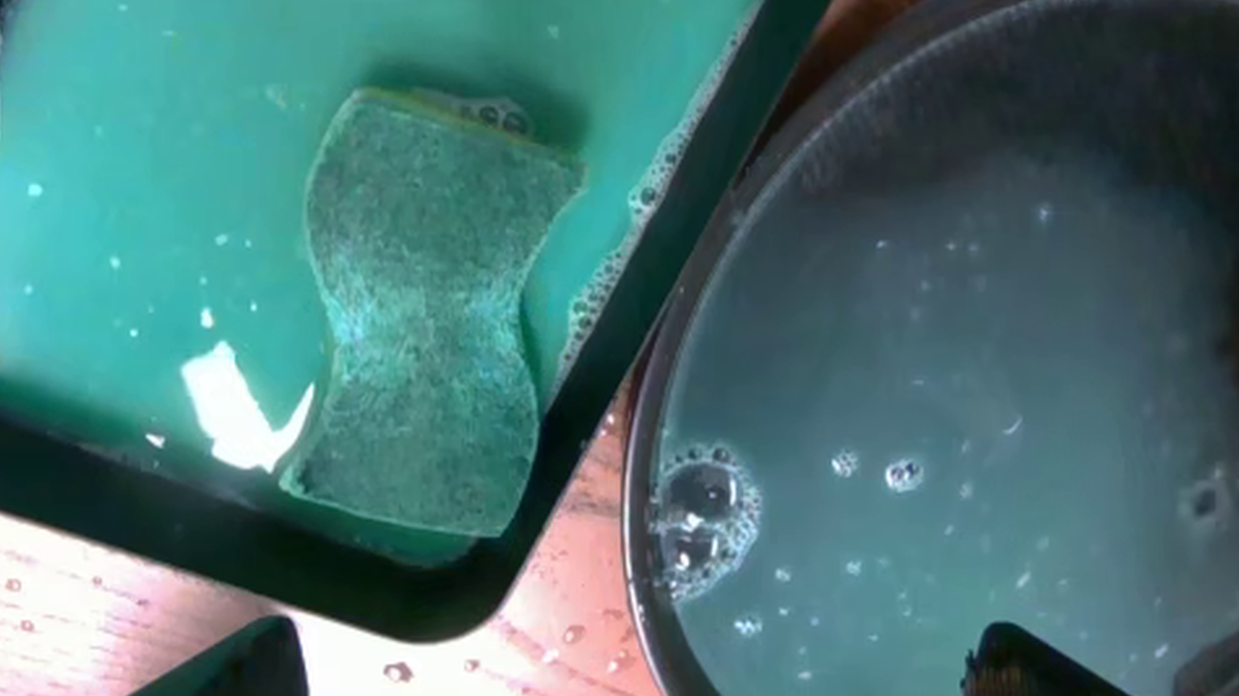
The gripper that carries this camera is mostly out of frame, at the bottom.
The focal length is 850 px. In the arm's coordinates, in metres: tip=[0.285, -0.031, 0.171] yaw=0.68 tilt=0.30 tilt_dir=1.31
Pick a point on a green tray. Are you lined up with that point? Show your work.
Green tray: pixel (136, 491)
Spot straight below the gripper: (505, 337)
Error right in the picture: about -0.105 m
Error up in the picture: about -0.045 m
Picture right, in the arm's axes = (cos(yaw), sin(yaw)) = (cos(0.68), sin(0.68)) = (0.778, 0.629)
Picture up, in the arm's axes = (-sin(yaw), cos(yaw)) = (-0.629, 0.778)
Move = error right * picture right + error up * picture up = -0.105 * (0.778, 0.629) + (-0.045) * (-0.629, 0.778) = (-0.053, -0.101) m
Goal = tip + move = (0.285, -0.031) + (-0.053, -0.101) = (0.232, -0.132) m
Length of the move = sqrt((-0.053)^2 + (-0.101)^2) = 0.114 m
Lined up (within 0.02 m)? 0.114 >= 0.02, so no
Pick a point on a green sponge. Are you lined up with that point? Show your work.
Green sponge: pixel (418, 314)
Spot straight below the gripper: (505, 337)
Error right in the picture: about -0.023 m
Error up in the picture: about 0.008 m
Picture right, in the arm's axes = (cos(yaw), sin(yaw)) = (cos(0.68), sin(0.68)) = (0.778, 0.629)
Picture up, in the arm's axes = (-sin(yaw), cos(yaw)) = (-0.629, 0.778)
Move = error right * picture right + error up * picture up = -0.023 * (0.778, 0.629) + 0.008 * (-0.629, 0.778) = (-0.023, -0.008) m
Goal = tip + move = (0.285, -0.031) + (-0.023, -0.008) = (0.262, -0.039) m
Length of the move = sqrt((-0.023)^2 + (-0.008)^2) = 0.024 m
Lined up (within 0.02 m)? 0.024 >= 0.02, so no
